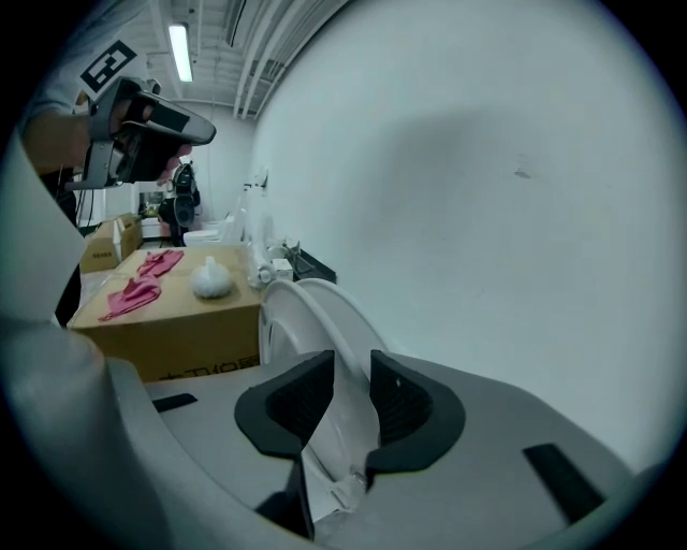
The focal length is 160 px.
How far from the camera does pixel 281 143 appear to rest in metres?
1.00

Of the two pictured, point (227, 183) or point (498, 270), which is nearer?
point (498, 270)

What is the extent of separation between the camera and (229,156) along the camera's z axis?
2218 mm

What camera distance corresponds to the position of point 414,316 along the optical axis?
0.34 m

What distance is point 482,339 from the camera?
228 millimetres

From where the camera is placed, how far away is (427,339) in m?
0.31

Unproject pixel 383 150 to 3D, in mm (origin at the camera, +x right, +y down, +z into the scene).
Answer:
(89, -318, 361)

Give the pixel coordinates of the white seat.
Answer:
[309, 308]

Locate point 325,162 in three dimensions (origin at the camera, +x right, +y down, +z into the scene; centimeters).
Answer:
(-9.4, -43.3, 56.4)

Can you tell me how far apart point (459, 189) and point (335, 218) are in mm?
384

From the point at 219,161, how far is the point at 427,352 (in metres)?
3.83

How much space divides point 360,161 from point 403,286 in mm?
377

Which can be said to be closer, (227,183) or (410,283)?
(410,283)

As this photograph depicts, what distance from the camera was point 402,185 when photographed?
1.102ft

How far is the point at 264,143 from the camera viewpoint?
151.1cm

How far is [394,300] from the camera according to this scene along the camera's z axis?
0.38 m

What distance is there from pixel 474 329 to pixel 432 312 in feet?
0.29

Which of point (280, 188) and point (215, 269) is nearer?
point (215, 269)
